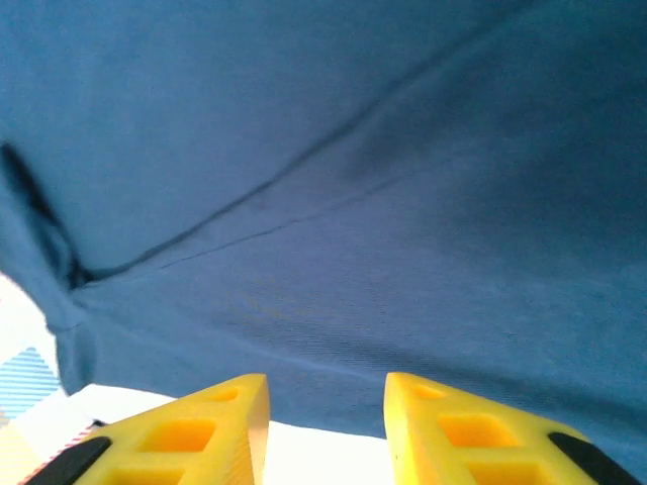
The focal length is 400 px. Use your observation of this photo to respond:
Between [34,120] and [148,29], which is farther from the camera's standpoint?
[34,120]

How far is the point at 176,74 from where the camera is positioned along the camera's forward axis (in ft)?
0.514

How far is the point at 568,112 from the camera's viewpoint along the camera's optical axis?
0.295 feet

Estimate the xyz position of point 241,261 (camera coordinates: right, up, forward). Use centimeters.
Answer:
(-3.7, -0.8, 19.2)

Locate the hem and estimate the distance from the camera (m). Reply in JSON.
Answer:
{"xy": [334, 399], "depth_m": 0.204}

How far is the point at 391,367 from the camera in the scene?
0.166 metres

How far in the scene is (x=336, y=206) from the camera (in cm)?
14.3

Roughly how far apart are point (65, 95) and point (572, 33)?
233 mm

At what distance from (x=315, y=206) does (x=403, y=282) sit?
1.67 inches

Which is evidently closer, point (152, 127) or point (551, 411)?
point (551, 411)

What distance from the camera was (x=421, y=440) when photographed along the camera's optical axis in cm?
6.2

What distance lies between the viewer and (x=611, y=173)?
91 mm

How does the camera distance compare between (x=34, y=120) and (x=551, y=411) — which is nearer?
(x=551, y=411)

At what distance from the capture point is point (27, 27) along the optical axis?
0.201 m

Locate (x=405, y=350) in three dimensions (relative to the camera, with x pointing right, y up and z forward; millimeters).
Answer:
(34, -42, 157)

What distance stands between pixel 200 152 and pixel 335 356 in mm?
110

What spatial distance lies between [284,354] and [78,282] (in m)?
0.219

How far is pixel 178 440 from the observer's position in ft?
0.236
